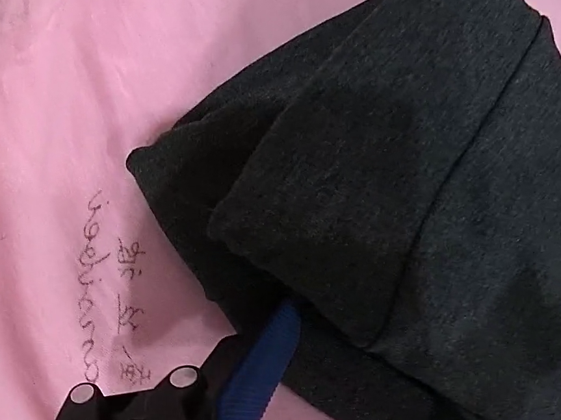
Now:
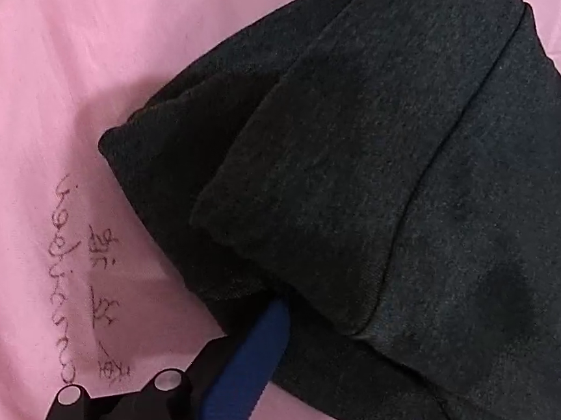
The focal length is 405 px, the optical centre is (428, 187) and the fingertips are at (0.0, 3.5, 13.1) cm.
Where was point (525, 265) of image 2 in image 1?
[550, 281]
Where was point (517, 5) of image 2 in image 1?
[533, 18]
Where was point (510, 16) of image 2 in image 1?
[525, 29]
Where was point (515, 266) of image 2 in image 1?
[539, 282]
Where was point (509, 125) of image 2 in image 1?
[530, 139]
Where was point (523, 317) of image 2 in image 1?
[547, 334]
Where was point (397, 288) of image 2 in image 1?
[411, 302]
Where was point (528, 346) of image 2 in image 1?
[553, 365]
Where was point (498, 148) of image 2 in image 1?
[519, 162]
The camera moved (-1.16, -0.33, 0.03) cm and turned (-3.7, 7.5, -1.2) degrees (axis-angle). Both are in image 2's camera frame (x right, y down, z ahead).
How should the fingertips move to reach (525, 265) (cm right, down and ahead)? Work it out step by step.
Match in image 1: (550, 281)
Lens distortion: small
Without the rotation = (550, 281) rotated by (3.7, -7.5, 1.2) degrees = (491, 253)
Parallax in x = 491 − 525 = -34 px
Pixels from centre = 491 − 428 = 63 px
Depth = (focal length × move right − pixels from centre × move ahead) ÷ parallax = (405 × (-1.16) − 63 × 0.03) ÷ (-34) = (-469.8 − 1.89) ÷ (-34) = -471.69 ÷ (-34) = 13.9 cm
Right of the camera = (x − centre x) × depth ÷ focal length = (525 − 428) × 13.9 ÷ 405 = 3.3 cm
Down from the camera = (y − centre y) × depth ÷ focal length = (265 − 187) × 13.9 ÷ 405 = 2.7 cm
Offset = (right, down, depth) − fingertips = (3.3, 2.7, 13.9) − (0.0, 3.5, 13.1) = (3.3, -0.8, 0.8) cm
If I closed now, would that point be between the fingertips? maybe
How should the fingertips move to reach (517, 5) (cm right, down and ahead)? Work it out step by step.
Match in image 1: (533, 18)
Lens distortion: large, but it mostly cancels out here
Without the rotation = (533, 18) rotated by (3.7, -7.5, 1.2) degrees = (484, -7)
Parallax in x = 484 − 517 = -33 px
Pixels from centre = 484 − 428 = 56 px
Depth = (focal length × move right − pixels from centre × move ahead) ÷ parallax = (405 × (-1.16) − 56 × 0.03) ÷ (-33) = (-469.8 − 1.68) ÷ (-33) = -471.48 ÷ (-33) = 14.3 cm
Right of the camera ≈ 3.5 cm
Down from the camera ≈ -7.1 cm
Offset = (right, down, depth) − fingertips = (3.5, -7.1, 14.3) − (0.0, 3.5, 13.1) = (3.5, -10.6, 1.2) cm
If I closed now, would that point be between the fingertips? no
